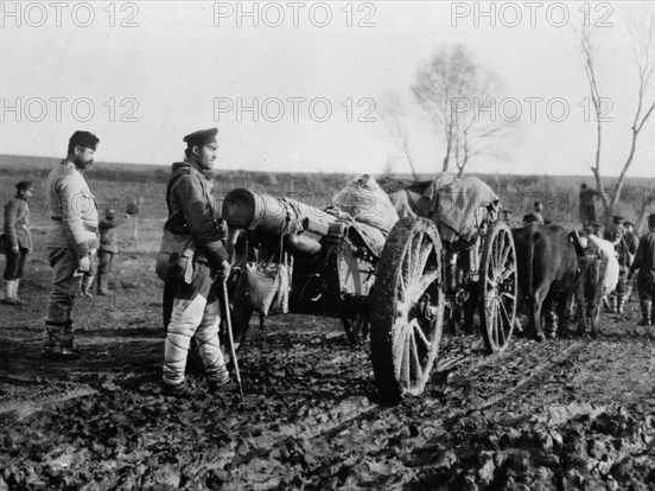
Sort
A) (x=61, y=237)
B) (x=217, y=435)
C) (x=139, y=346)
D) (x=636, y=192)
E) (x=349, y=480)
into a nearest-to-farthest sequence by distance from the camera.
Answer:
1. (x=349, y=480)
2. (x=217, y=435)
3. (x=61, y=237)
4. (x=139, y=346)
5. (x=636, y=192)

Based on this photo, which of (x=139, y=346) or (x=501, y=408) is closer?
(x=501, y=408)

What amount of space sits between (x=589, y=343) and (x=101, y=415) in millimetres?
6682

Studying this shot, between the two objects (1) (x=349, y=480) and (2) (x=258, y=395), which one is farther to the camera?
(2) (x=258, y=395)

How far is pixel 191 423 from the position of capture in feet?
12.9

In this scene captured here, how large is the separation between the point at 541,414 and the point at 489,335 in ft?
7.21

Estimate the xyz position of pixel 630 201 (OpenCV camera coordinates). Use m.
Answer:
(15.32, -2.25, 32.44)

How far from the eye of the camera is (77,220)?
5512 millimetres

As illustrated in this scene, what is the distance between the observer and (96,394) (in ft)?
14.7

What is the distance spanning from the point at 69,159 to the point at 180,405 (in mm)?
2623

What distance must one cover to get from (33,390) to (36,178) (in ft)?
85.2

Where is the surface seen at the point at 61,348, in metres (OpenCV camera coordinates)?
(-2.31, 0.89, 5.58)

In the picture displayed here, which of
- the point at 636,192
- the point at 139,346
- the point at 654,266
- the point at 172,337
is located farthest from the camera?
the point at 636,192

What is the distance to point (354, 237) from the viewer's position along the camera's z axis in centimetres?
499

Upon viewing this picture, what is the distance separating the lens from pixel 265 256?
4.78m

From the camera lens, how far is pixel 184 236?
452 centimetres

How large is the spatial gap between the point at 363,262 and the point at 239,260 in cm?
97

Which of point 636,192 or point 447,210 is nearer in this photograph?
point 447,210

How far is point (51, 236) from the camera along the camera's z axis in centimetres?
555

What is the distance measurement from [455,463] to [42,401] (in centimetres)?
270

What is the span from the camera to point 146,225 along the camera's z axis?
67.1 feet

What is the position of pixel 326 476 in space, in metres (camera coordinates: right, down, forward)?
(0.00, 1.16, 3.23)

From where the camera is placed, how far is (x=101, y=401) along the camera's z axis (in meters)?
4.28
